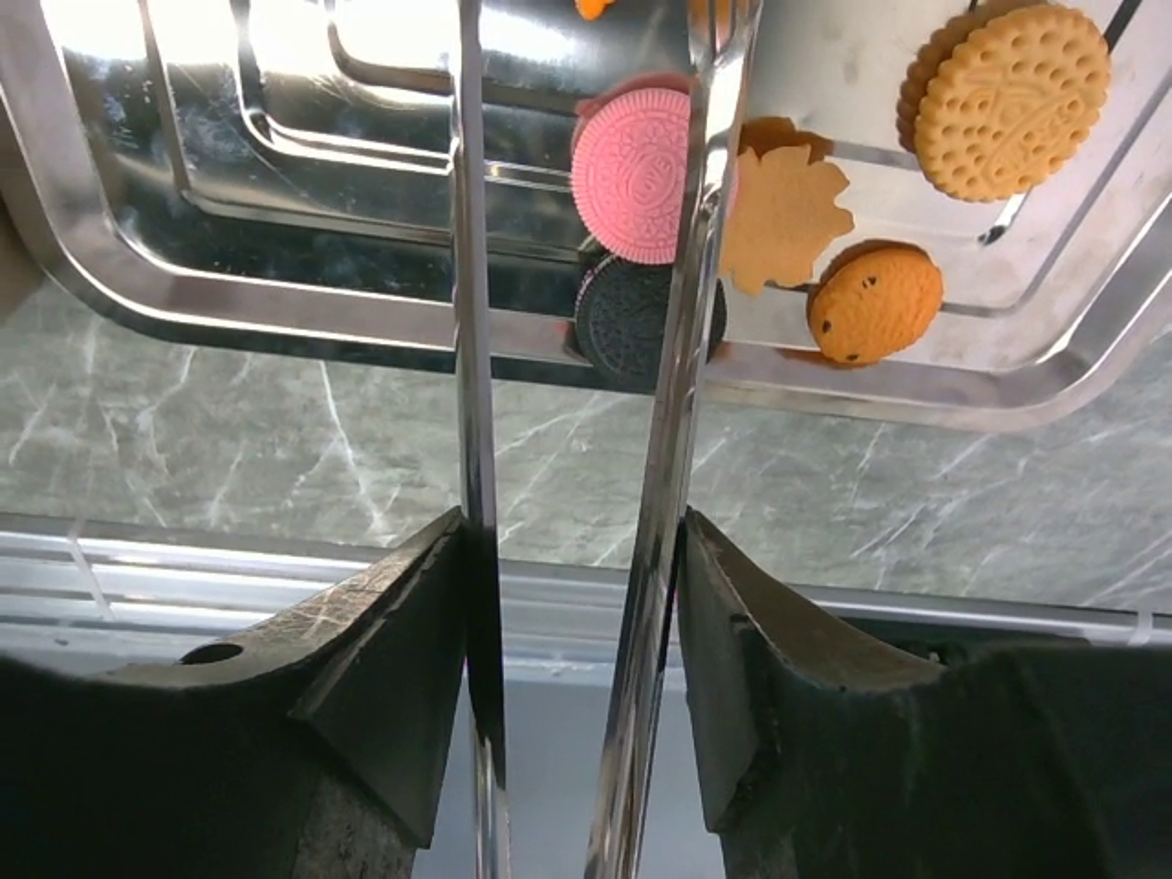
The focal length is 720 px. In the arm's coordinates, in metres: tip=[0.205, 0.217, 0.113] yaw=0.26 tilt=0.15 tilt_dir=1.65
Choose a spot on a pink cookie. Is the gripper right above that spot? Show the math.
Pink cookie: pixel (632, 171)
Going straight down, the gripper lands at: (576, 300)
Offset right in the image ≈ 0.017 m
Offset up in the image ≈ 0.039 m
Image right, in the arm's axes = (cos(yaw), sin(yaw)) = (cos(0.26), sin(0.26)) = (0.966, 0.257)
Image up, in the arm's axes = (-sin(yaw), cos(yaw)) = (-0.257, 0.966)
Move = offset right * image right + offset up * image up = 0.017 * (0.966, 0.257) + 0.039 * (-0.257, 0.966) = (0.006, 0.042) m
Goal = tip + move = (0.205, 0.217) + (0.006, 0.042) = (0.211, 0.259) m
Length of the move = sqrt(0.006^2 + 0.042^2) = 0.042 m
Lined up (within 0.02 m)? 0.042 >= 0.02, so no
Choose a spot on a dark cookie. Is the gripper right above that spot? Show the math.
Dark cookie: pixel (623, 321)
Going straight down, the gripper lands at: (576, 300)
Offset right in the image ≈ 0.014 m
Offset up in the image ≈ -0.006 m
Image right, in the arm's axes = (cos(yaw), sin(yaw)) = (cos(0.26), sin(0.26)) = (0.966, 0.257)
Image up, in the arm's axes = (-sin(yaw), cos(yaw)) = (-0.257, 0.966)
Move = offset right * image right + offset up * image up = 0.014 * (0.966, 0.257) + (-0.006) * (-0.257, 0.966) = (0.015, -0.002) m
Goal = tip + move = (0.205, 0.217) + (0.015, -0.002) = (0.220, 0.215) m
Length of the move = sqrt(0.015^2 + (-0.002)^2) = 0.015 m
Lined up (within 0.02 m)? 0.015 < 0.02, so yes
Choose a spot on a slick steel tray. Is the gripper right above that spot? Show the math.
Slick steel tray: pixel (110, 257)
Going straight down, the gripper lands at: (576, 300)
Offset right in the image ≈ -0.137 m
Offset up in the image ≈ 0.013 m
Image right, in the arm's axes = (cos(yaw), sin(yaw)) = (cos(0.26), sin(0.26)) = (0.966, 0.257)
Image up, in the arm's axes = (-sin(yaw), cos(yaw)) = (-0.257, 0.966)
Move = offset right * image right + offset up * image up = -0.137 * (0.966, 0.257) + 0.013 * (-0.257, 0.966) = (-0.136, -0.023) m
Goal = tip + move = (0.205, 0.217) + (-0.136, -0.023) = (0.069, 0.194) m
Length of the move = sqrt((-0.136)^2 + (-0.023)^2) = 0.138 m
Lined up (within 0.02 m)? 0.138 >= 0.02, so no
